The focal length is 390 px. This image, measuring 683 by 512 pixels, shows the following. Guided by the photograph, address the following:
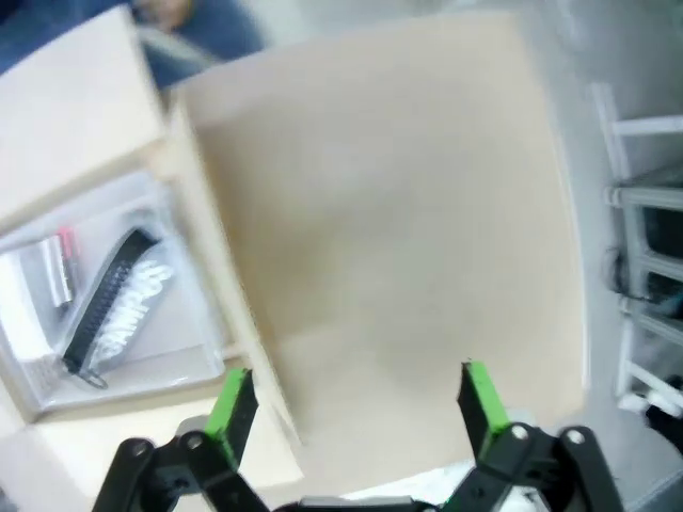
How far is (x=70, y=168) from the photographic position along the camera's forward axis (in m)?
0.288

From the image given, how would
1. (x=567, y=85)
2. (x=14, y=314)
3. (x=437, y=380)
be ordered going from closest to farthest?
(x=14, y=314) < (x=437, y=380) < (x=567, y=85)

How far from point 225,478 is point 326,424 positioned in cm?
41.7

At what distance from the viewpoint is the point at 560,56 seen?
1115 millimetres

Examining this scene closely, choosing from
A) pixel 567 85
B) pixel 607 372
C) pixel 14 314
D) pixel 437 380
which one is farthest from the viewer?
pixel 607 372

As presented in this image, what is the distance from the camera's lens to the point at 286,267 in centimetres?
42.9

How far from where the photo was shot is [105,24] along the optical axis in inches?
9.36

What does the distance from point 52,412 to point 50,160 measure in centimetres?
32.1

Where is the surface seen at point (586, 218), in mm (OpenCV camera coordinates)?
(915, -175, 1240)

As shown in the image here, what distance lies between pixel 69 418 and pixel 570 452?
491 mm

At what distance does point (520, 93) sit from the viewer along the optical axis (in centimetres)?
40.9

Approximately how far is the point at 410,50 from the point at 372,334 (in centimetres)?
33.6

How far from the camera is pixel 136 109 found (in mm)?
277

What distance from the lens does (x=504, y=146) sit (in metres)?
0.419

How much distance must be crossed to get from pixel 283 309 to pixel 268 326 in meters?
0.028

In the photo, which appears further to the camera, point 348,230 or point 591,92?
point 591,92

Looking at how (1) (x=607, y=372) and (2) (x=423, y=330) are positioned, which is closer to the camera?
(2) (x=423, y=330)

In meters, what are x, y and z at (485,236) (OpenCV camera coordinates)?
(0.170, -0.034, 0.438)

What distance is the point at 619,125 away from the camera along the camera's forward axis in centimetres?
112.4

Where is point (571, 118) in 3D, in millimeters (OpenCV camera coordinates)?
(836, -532, 1164)

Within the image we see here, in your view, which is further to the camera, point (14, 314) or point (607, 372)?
point (607, 372)

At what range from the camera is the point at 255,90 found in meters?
0.385

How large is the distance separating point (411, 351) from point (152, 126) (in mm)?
377
